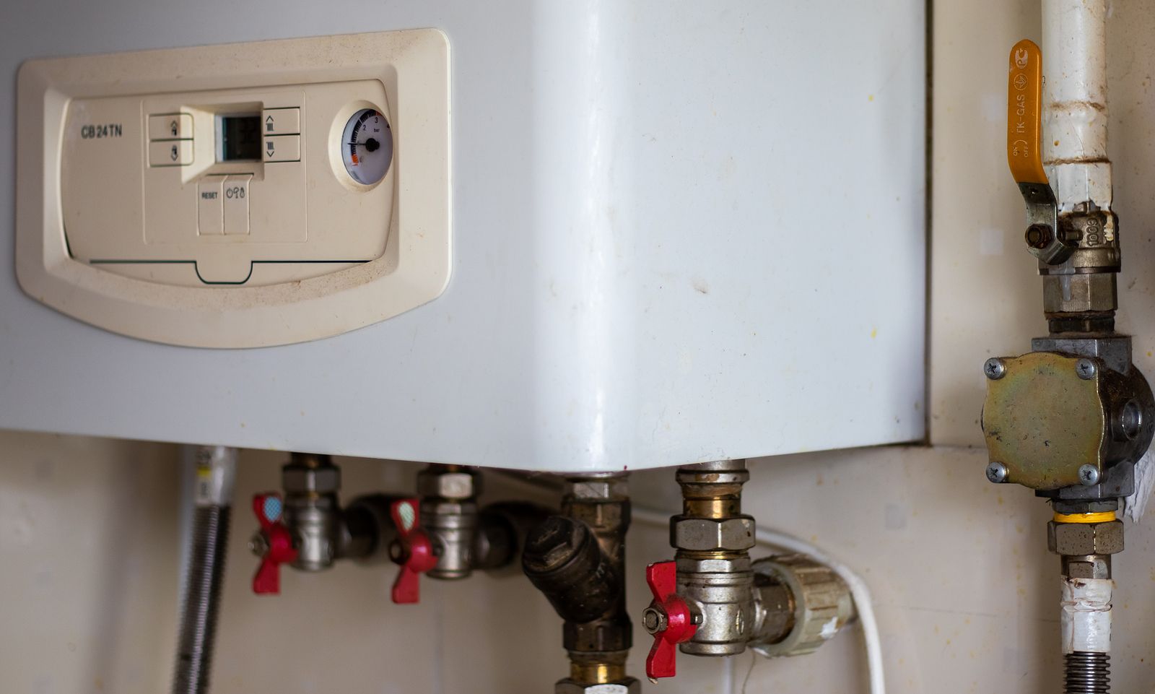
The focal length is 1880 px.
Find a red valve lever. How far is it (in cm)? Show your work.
Pixel: (667, 619)
Edges: (667, 561), (667, 676)
Apparent span = 676 - 561 = 115 px
Physical span ≈ 5.2 cm
Depth = focal length × physical span / apparent span = 1880 × 5.2 / 115 = 85.0 cm
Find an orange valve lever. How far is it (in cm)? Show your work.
Pixel: (1033, 152)
Edges: (1016, 42), (1047, 262)
Apparent span = √((1047 - 1016)² + (262 - 42)²) = 222 px
Physical span ≈ 9.6 cm
Depth = focal length × physical span / apparent span = 1880 × 9.6 / 222 = 81.3 cm
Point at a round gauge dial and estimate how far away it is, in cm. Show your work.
Pixel: (367, 146)
Edges: (367, 109), (367, 185)
Apparent span = 185 - 109 = 76 px
Physical span ≈ 3.3 cm
Depth = focal length × physical span / apparent span = 1880 × 3.3 / 76 = 81.6 cm
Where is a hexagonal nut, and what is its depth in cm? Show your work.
Pixel: (713, 534)
Edges: (670, 534), (753, 532)
Apparent span = √((753 - 670)² + (534 - 532)²) = 83 px
Physical span ≈ 3.9 cm
Depth = focal length × physical span / apparent span = 1880 × 3.9 / 83 = 88.3 cm
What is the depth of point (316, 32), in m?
0.809
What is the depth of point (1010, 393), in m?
0.849
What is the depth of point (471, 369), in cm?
77.4
